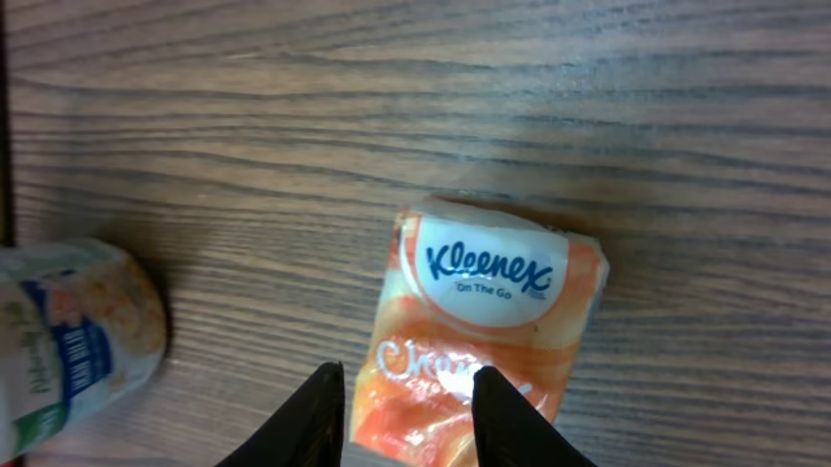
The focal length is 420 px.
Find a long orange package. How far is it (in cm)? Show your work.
Location: (495, 280)
Opposite edges: (376, 318), (571, 366)
Apparent size = √((571 − 376)² + (366 − 318)²) = 201 px
True size ≈ 4.9 cm
Distance from the camera = focal length × true size / apparent size = 420 × 4.9 / 201 = 10.2 cm
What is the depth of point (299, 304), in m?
0.149
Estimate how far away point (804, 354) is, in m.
0.107
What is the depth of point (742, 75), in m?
0.102
